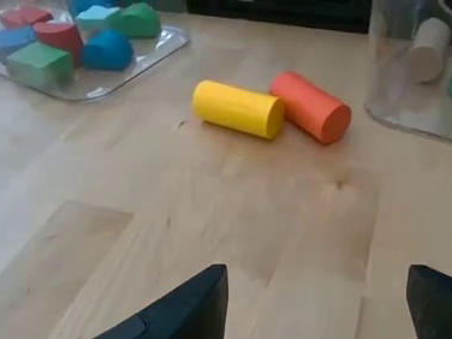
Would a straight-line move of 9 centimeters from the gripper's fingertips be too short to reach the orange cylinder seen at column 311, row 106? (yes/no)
Yes
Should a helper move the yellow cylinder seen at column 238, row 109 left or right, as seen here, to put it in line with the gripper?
Right
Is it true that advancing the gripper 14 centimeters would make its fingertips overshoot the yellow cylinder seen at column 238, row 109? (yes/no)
No
